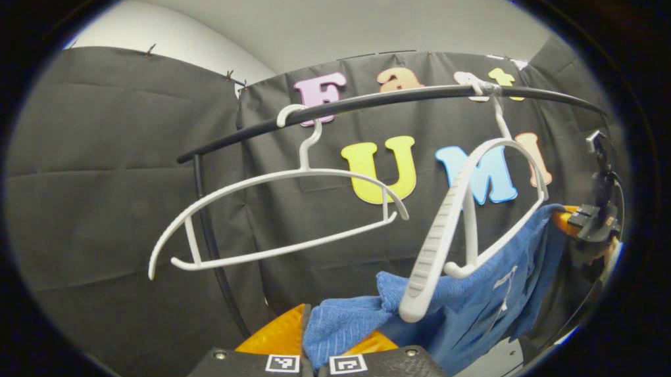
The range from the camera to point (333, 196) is 91.1 cm.
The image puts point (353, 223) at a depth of 86.6 cm.
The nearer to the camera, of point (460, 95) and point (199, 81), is point (460, 95).
